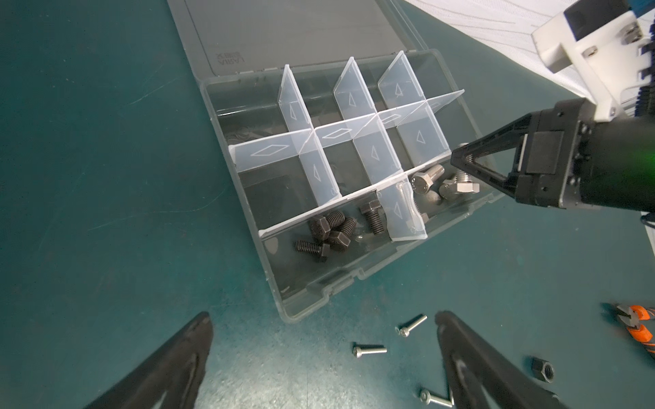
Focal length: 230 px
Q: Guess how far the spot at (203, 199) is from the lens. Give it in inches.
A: Roughly 8.2 in.
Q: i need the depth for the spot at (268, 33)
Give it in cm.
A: Roughly 27.4 cm.
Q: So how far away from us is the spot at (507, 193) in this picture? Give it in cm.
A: Roughly 20.8 cm.
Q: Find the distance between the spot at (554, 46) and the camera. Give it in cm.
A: Roughly 16.0 cm.
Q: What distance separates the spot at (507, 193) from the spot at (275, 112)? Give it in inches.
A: Roughly 9.5 in.
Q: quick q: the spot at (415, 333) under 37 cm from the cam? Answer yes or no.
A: Yes.
